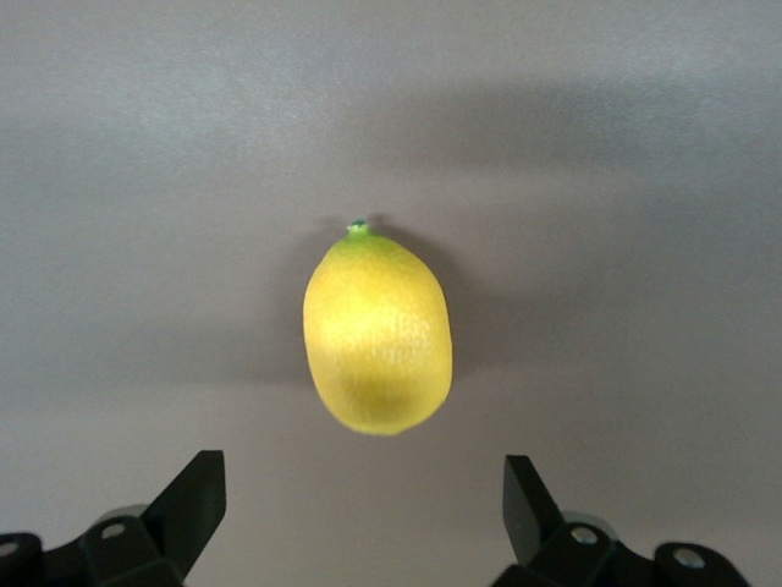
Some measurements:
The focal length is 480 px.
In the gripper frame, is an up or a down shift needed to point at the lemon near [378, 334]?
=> up
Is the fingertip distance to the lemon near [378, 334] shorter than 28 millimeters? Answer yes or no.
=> no
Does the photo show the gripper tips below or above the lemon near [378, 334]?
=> below
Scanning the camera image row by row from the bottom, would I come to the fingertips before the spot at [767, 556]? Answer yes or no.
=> no
